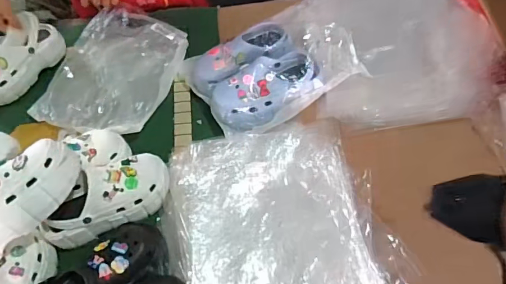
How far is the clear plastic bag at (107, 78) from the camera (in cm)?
93.5
